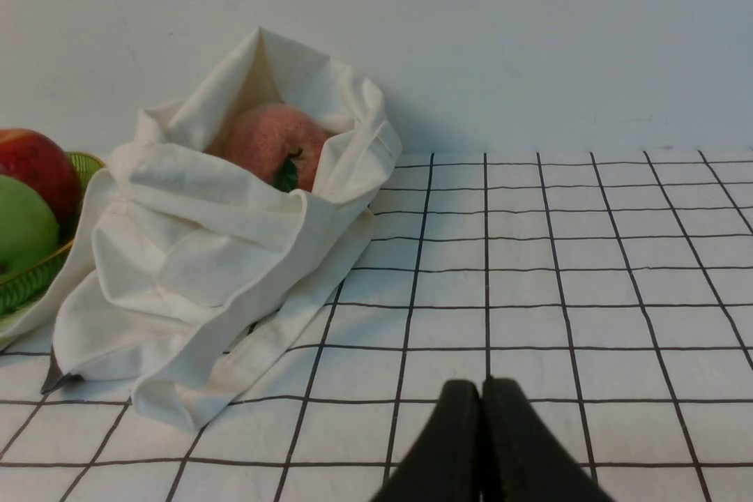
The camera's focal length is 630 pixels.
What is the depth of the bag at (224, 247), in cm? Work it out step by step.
Actual size ≈ 15.2 cm
Opposite edges: (107, 166), (316, 311)
Size in pixels = √((316 − 107)² + (311 − 166)²) = 254 px
Depth = focal length × actual size ÷ size in pixels = 630 × 15.2 ÷ 254 = 37.7 cm
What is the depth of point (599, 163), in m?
0.566
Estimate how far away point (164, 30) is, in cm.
54.4
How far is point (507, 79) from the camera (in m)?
0.551
